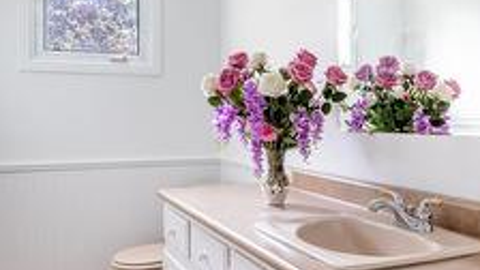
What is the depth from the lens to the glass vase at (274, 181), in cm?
194.9
